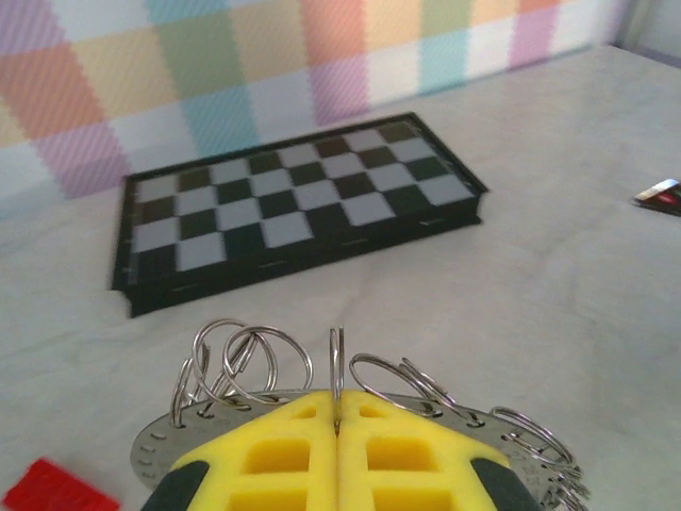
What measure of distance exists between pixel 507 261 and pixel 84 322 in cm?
39.7

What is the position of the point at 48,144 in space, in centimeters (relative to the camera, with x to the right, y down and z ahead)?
(-33.9, -13.3, 49.0)

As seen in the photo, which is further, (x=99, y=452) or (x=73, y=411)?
(x=73, y=411)

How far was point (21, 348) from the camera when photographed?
36.7 centimetres

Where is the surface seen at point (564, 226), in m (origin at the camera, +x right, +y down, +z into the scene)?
(0.231, -0.031, 0.417)

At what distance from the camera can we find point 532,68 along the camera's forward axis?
26.83 inches

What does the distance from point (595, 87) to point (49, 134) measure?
2.443 feet

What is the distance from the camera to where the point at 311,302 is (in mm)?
376

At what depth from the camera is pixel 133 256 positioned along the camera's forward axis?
38.0cm

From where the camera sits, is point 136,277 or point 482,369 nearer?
point 482,369

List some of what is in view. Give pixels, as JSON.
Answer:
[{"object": "keyring", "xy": [156, 456]}]

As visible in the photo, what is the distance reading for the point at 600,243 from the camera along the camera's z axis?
396 mm

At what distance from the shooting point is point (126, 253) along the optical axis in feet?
1.254

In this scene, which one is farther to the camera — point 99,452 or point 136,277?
point 136,277

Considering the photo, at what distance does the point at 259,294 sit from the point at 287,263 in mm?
39

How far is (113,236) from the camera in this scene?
1.532 feet

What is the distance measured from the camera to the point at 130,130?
0.518m

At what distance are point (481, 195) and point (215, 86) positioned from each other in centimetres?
35.6
